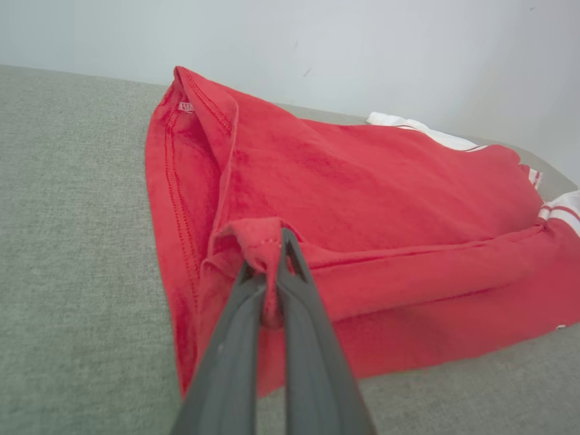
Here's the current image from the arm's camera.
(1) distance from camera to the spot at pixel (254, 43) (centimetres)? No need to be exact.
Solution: Around 45 cm
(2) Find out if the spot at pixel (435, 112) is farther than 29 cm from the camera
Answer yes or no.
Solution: Yes
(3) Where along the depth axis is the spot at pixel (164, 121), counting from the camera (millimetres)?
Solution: Around 220 mm
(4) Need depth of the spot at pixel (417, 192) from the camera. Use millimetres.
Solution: Around 256 mm
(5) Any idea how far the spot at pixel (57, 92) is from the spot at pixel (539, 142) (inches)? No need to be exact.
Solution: Around 41 in
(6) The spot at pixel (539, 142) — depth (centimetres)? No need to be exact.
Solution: Around 82 cm
